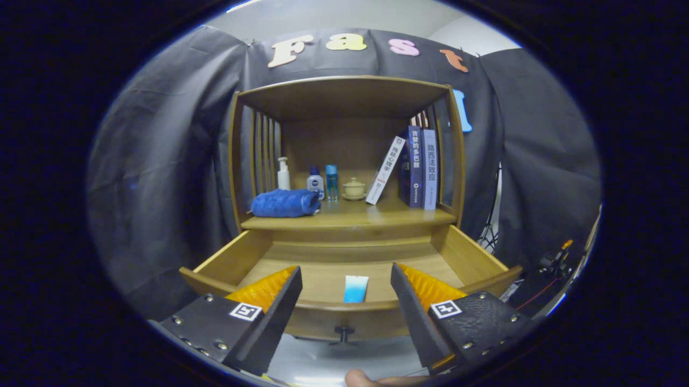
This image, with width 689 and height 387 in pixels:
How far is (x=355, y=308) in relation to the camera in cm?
15.3

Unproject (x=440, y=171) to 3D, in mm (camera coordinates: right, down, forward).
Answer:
(255, -95, 442)

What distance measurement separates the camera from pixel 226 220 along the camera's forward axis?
2.394 ft

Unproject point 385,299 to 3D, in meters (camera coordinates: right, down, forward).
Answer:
(0.068, 0.215, 0.278)

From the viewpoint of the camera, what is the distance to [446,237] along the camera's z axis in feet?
1.277

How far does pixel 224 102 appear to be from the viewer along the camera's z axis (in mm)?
586

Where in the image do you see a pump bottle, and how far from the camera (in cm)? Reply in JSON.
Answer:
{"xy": [283, 174], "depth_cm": 58.7}

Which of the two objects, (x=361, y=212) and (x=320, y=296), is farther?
(x=361, y=212)

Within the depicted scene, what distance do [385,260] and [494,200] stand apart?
0.848 metres

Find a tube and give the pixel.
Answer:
(356, 288)

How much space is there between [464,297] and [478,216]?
3.301 ft

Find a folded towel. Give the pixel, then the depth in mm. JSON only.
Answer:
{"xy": [285, 202], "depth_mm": 408}

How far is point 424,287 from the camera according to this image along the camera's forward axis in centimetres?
9.7

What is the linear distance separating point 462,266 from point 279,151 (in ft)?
2.350

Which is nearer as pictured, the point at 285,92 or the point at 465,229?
the point at 285,92

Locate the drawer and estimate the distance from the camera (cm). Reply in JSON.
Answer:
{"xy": [237, 257], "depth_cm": 31.4}

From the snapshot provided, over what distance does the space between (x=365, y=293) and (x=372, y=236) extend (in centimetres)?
21.6

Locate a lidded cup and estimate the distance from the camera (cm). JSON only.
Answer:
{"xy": [353, 189], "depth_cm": 60.2}

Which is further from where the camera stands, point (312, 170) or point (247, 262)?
point (312, 170)

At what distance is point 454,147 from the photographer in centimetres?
35.0

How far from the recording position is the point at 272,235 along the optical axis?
19.53 inches

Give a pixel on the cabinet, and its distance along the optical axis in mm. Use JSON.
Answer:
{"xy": [344, 91], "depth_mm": 380}

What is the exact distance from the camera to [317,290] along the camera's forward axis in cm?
31.2
